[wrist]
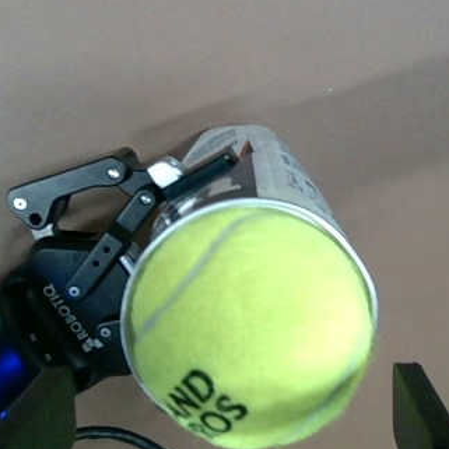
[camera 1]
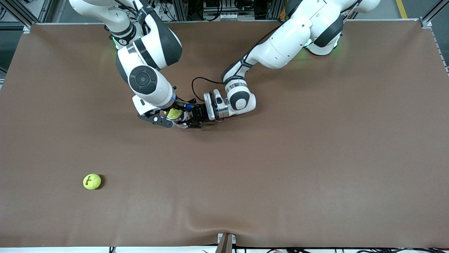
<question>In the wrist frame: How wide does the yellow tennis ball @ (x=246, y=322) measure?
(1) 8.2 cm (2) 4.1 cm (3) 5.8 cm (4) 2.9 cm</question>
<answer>(1)</answer>
